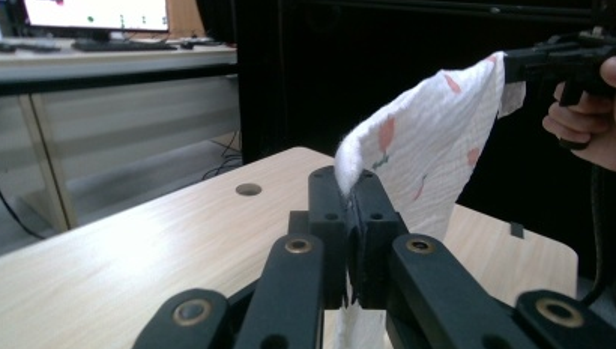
Camera distance of pixel (62, 62), in cm? Number only. -> 109.4
Work out how far the cloth seen at (433, 143) is from pixel (200, 65). I need it in cm. Number only. -> 152.9
Can you tell me which is farther away, pixel (101, 194) or the cloth seen at (433, 143)? -> pixel (101, 194)
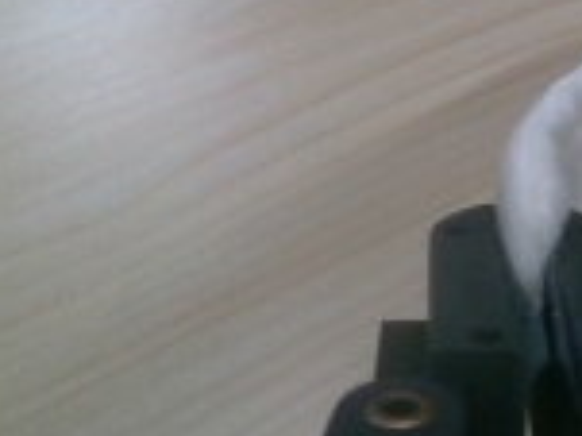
Camera distance of pixel (252, 75), in cm? Number only. -> 24.6
Work out how far pixel (556, 206) is from pixel (252, 75). I need it in cm. Number only. -> 15.7
Can you tell me which is farther away, pixel (190, 214) or pixel (283, 426)? -> pixel (190, 214)
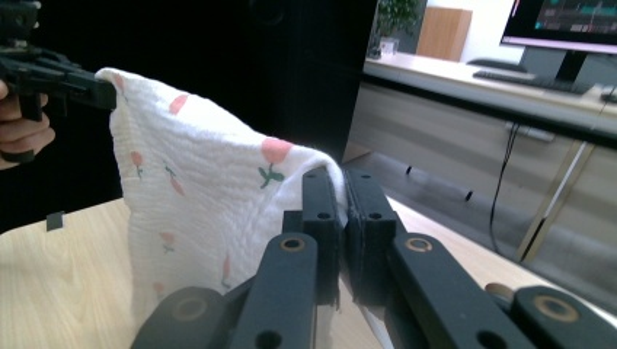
Camera distance of pixel (462, 162), in cm? Number only. -> 154.0
Work out how far pixel (446, 114) is from the cloth seen at (197, 197). I need it in cm. Number only. -> 153.8
Can you tell me which is farther away, the cloth seen at (197, 197) or pixel (392, 112)? -> pixel (392, 112)
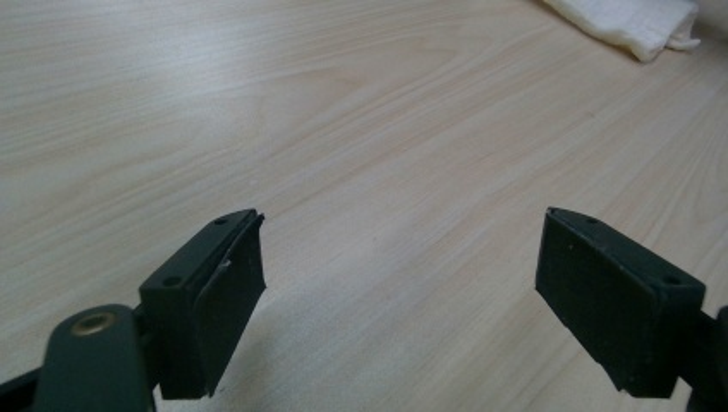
Camera distance of the cloth seen at (634, 21), in cm? Number only. -> 29.1
Work out how far the cloth seen at (634, 21) is from pixel (440, 26). I need it in cm. Number only. -> 16.3
Can you tell me which is farther away, pixel (294, 265) or pixel (660, 40)? -> pixel (660, 40)
